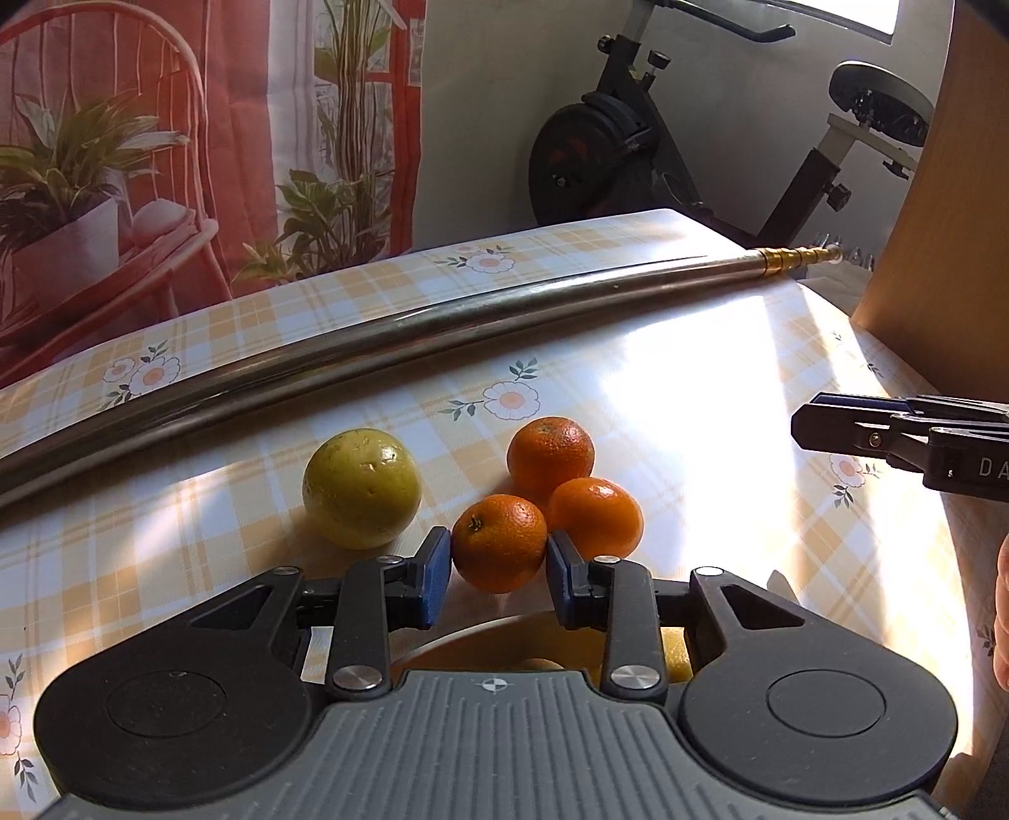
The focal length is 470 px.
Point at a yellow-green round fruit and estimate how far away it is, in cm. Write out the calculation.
Position in the image: (361, 489)
Edges: (338, 434), (384, 544)
Span in pixels = sqrt((384 - 338)^2 + (544 - 434)^2) = 119 px
Physical span: about 4.5 cm
Depth = focal length * physical span / span in pixels = 470 * 4.5 / 119 = 17.8 cm
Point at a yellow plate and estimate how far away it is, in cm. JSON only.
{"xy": [478, 638], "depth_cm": 13.6}
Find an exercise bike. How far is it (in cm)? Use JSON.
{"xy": [630, 146], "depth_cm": 92.2}
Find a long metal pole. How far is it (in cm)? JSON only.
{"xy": [441, 322], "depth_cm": 25.7}
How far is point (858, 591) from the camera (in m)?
0.18
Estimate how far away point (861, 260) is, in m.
0.52
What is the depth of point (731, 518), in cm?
20.9
